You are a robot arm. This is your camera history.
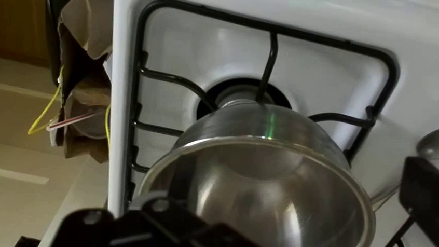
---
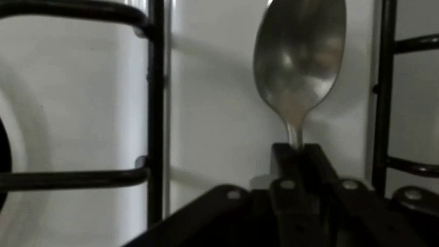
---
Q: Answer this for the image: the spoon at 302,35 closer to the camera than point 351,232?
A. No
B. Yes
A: A
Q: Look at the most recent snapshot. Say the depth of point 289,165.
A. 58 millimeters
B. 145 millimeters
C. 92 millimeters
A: B
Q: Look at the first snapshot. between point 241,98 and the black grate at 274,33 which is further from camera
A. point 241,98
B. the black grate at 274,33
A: A
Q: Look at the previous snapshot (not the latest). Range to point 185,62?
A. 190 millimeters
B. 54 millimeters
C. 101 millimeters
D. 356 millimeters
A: D
